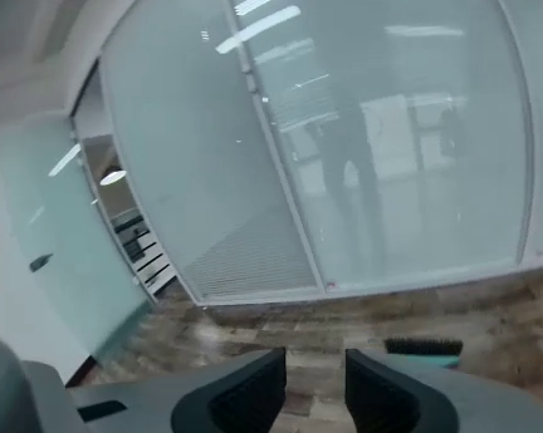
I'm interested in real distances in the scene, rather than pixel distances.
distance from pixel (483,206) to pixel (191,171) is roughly 1.374 metres
